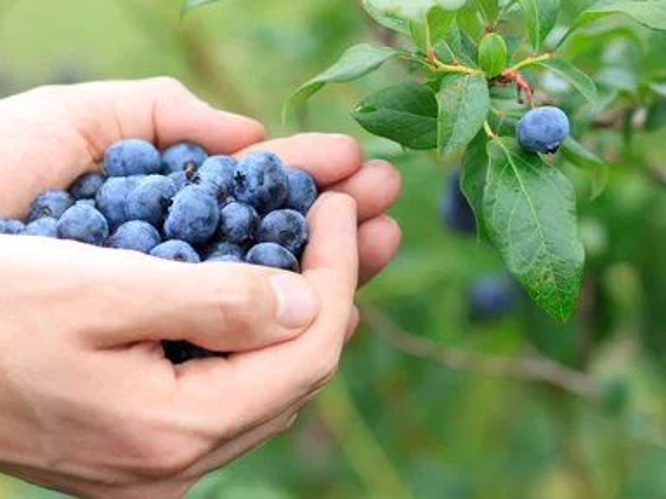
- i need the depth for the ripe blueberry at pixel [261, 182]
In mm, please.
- 450 mm
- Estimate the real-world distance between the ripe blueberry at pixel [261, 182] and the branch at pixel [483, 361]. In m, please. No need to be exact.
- 0.27 m
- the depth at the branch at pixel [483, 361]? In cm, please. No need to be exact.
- 68 cm
